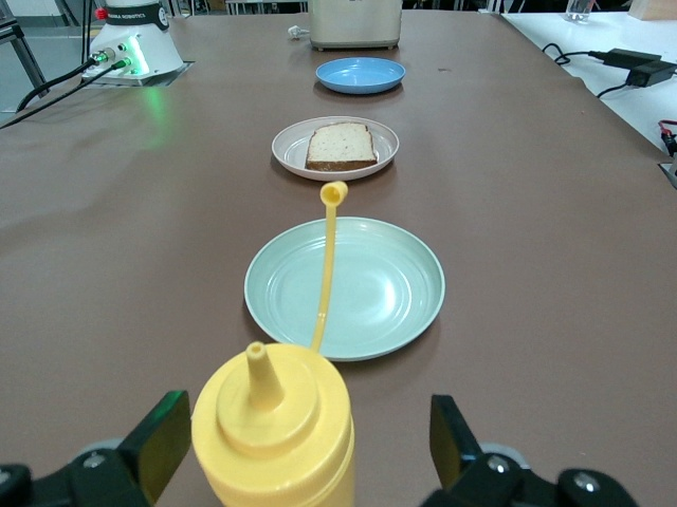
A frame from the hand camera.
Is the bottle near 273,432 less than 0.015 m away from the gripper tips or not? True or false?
False

